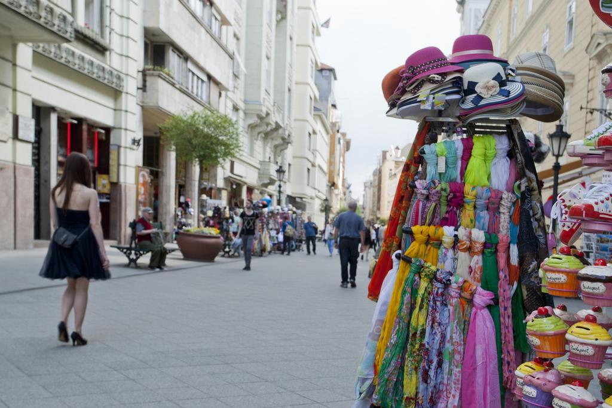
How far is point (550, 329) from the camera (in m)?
2.398
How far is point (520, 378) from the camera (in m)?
2.482
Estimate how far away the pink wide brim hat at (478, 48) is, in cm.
330.3
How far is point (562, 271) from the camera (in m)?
2.400
